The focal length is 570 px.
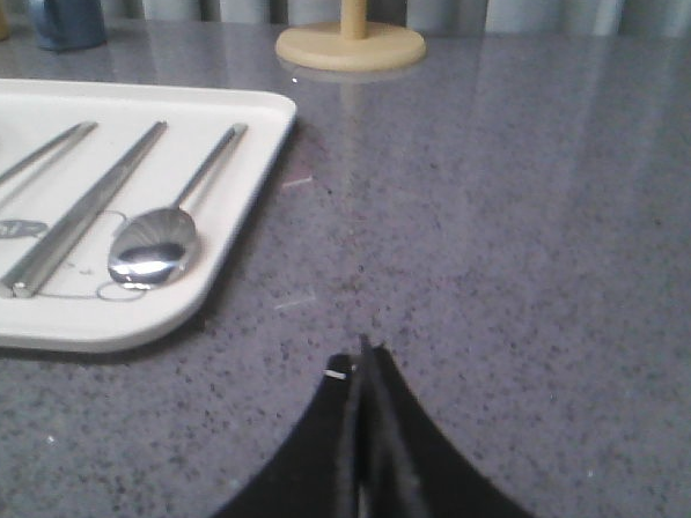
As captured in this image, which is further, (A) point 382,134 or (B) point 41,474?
(A) point 382,134

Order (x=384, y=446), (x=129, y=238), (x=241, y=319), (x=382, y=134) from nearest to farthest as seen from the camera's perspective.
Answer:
(x=384, y=446) → (x=241, y=319) → (x=129, y=238) → (x=382, y=134)

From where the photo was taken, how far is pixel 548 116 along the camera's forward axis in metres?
0.418

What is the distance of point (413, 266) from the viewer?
260 mm

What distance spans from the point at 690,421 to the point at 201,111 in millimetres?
351

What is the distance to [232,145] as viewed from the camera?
36.6 centimetres

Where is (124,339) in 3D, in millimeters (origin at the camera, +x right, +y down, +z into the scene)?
(-78, 28, 203)

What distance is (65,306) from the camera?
23.5 centimetres

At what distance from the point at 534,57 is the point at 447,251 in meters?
0.365

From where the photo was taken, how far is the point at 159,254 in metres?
0.251

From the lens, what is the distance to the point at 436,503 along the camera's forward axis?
0.066m

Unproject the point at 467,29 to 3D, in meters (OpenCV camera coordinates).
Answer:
(0.140, -0.265, 0.650)

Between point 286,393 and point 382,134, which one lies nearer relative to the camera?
point 286,393

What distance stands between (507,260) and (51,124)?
0.316 metres

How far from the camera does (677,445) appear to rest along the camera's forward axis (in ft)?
0.598

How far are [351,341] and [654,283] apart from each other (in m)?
0.138

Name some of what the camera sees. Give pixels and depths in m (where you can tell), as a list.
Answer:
- chopsticks [83, 215]: 0.287 m
- tray [208, 250]

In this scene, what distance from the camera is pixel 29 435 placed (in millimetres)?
185
